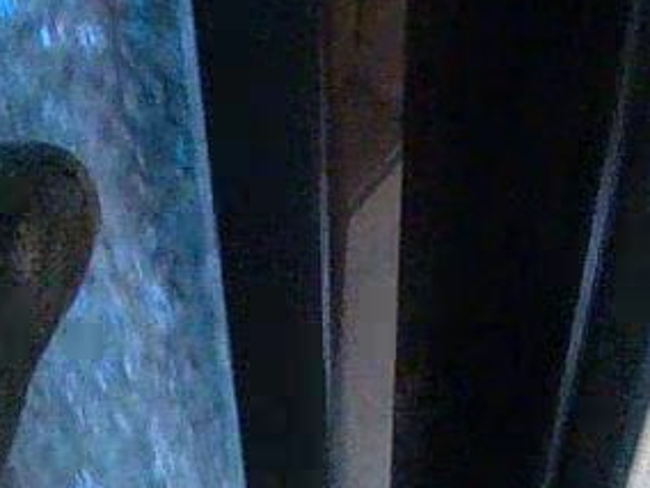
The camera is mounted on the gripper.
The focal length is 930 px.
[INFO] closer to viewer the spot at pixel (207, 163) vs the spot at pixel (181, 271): spot at pixel (207, 163)
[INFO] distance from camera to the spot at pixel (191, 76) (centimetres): 11.1
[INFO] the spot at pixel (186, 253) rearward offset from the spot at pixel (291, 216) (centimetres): 2.0
